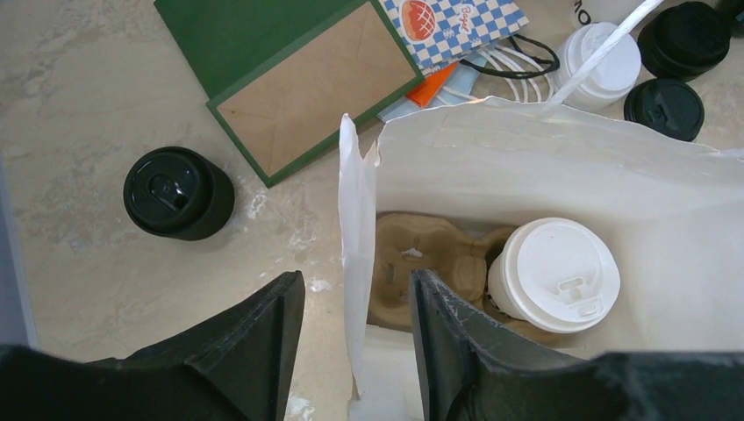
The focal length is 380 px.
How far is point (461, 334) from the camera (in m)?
0.083
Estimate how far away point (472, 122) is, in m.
0.178
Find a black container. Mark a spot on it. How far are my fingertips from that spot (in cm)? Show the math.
Where the fingertips would meet: pixel (357, 278), depth ≈ 14.8 cm
Black container: pixel (179, 192), depth ≈ 34.9 cm
Ahead = object depth - fingertip depth = 34.9 - 14.8 = 20.1 cm
Right of the fingertips ≈ -17.7 cm
Down from the fingertips ≈ -4.5 cm
Straight-line distance = sqrt(ahead^2 + right^2 + down^2) = sqrt(20.1^2 + (-17.7)^2 + (-4.5)^2) = 27.2 cm
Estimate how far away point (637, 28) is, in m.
0.468
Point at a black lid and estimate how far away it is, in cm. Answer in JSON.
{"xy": [662, 101], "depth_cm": 43.7}
